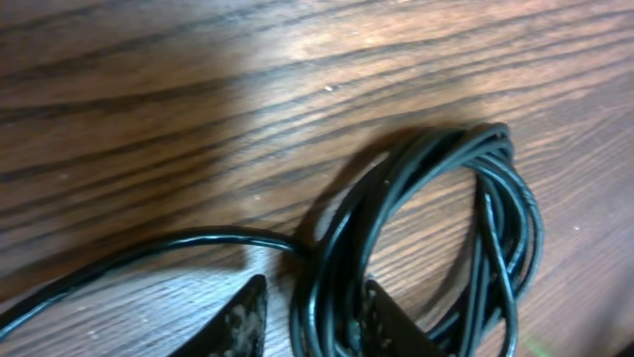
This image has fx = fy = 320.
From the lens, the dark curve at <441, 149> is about 11 centimetres away.
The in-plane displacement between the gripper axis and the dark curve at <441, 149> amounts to 4 centimetres to the right and 3 centimetres up.
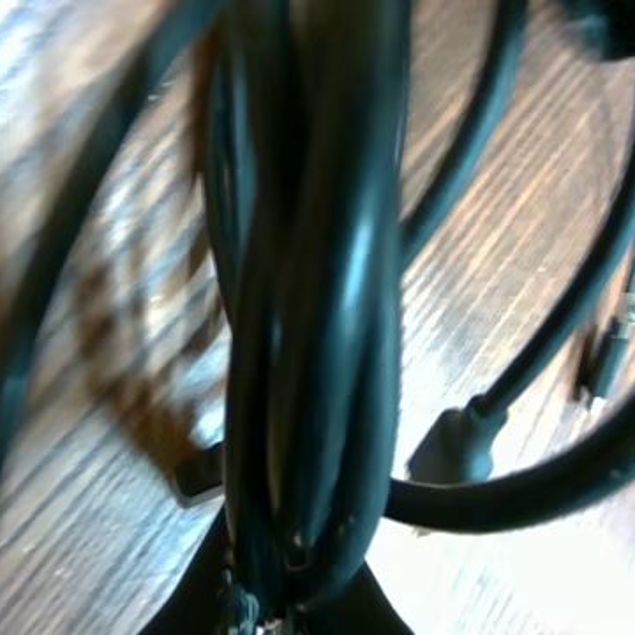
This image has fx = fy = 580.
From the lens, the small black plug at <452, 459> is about 16 centimetres away.
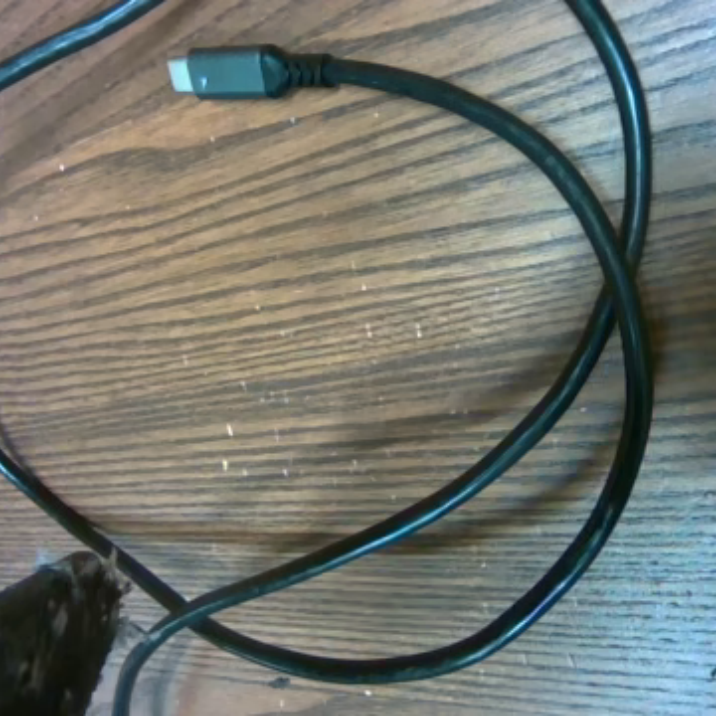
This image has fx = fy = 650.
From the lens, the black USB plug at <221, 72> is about 14 centimetres away.
